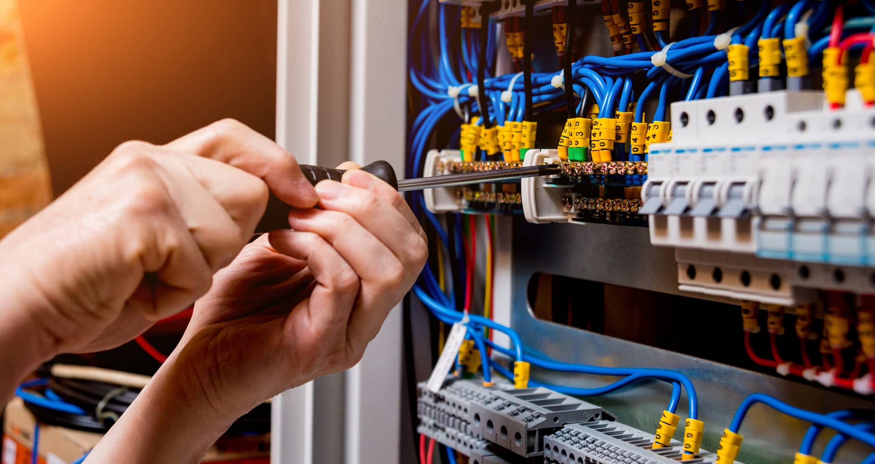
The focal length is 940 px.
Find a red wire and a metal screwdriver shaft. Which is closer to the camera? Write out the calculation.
Red wire: at (490, 277), depth ~ 68.8 cm
Metal screwdriver shaft: at (475, 177), depth ~ 54.0 cm
Depths: 54.0 < 68.8
Closer to the camera: metal screwdriver shaft
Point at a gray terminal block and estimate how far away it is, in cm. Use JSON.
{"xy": [528, 418], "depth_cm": 56.5}
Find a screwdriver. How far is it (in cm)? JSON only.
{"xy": [405, 184], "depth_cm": 54.3}
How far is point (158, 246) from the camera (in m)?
0.420
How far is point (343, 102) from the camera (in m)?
0.661
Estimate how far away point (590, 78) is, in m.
0.557
